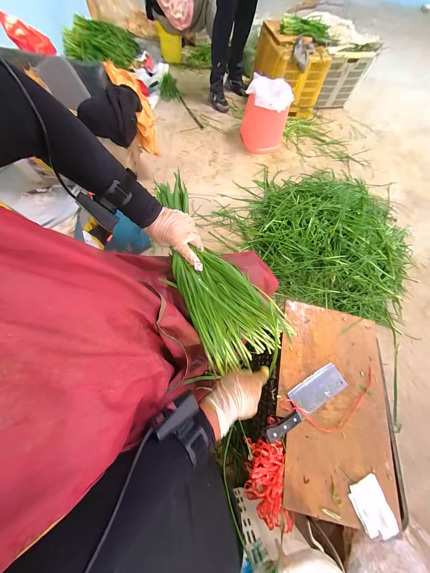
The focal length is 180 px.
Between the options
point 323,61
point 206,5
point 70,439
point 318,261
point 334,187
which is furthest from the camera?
point 206,5

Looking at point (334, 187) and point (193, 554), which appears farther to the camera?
point (334, 187)

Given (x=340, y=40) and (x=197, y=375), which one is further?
(x=340, y=40)

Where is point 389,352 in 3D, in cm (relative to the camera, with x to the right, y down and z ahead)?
(81.9, 30.8, 86.1)

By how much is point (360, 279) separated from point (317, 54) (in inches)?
59.76

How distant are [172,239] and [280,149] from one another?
1483mm

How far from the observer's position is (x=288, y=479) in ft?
1.425

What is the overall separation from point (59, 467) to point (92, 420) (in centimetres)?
3.4

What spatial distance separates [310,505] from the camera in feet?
1.378

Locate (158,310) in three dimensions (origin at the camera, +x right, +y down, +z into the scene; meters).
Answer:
(-0.094, 0.040, 0.302)

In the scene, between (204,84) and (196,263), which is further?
(204,84)

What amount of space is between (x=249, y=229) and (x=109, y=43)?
77.33 inches

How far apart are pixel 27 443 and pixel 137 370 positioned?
0.325ft

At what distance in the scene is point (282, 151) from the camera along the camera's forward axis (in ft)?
4.522

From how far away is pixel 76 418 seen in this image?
0.552ft

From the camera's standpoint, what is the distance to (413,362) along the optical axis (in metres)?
0.858

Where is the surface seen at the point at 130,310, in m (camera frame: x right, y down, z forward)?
(-0.109, 0.031, 0.236)

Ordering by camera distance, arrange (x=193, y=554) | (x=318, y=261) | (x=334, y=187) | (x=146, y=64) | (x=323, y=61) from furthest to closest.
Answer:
1. (x=146, y=64)
2. (x=323, y=61)
3. (x=334, y=187)
4. (x=318, y=261)
5. (x=193, y=554)

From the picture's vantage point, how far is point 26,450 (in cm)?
13.6

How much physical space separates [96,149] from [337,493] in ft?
2.829

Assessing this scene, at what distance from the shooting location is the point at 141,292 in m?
0.269

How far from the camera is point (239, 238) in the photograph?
1.041 m

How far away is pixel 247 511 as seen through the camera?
1.650ft
